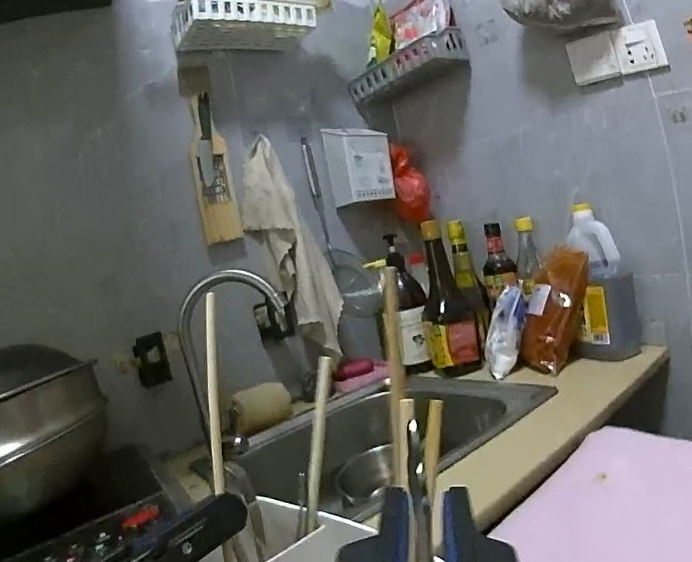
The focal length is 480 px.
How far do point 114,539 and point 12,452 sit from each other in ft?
0.432

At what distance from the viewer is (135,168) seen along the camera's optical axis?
2.425 ft

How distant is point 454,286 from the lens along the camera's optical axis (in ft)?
2.611

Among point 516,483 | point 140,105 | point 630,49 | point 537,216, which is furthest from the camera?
point 537,216

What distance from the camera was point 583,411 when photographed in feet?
1.638

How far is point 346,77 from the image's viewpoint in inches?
39.48

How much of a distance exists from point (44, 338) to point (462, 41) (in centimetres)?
90.8

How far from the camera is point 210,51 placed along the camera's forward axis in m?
0.825

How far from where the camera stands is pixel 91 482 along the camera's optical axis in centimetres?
49.4

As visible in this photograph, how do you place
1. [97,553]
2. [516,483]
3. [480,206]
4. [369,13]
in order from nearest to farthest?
[97,553] < [516,483] < [480,206] < [369,13]

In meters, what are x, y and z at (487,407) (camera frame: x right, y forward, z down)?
(0.203, 0.651, 0.181)

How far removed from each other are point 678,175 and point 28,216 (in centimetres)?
100.3

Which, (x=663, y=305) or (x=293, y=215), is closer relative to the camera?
(x=663, y=305)

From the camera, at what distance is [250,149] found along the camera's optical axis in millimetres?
859

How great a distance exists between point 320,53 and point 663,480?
993 mm

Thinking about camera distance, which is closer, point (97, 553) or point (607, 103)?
point (97, 553)

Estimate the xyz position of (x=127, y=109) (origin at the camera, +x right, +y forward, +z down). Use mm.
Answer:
(-382, 736, -313)

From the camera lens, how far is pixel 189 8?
700 millimetres

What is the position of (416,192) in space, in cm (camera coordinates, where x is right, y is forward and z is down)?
(13.9, 96.2, -18.2)

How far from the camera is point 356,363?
0.892 meters

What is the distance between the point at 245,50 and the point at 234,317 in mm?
530

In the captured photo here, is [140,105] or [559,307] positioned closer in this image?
[559,307]

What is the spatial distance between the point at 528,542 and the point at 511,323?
1.467ft
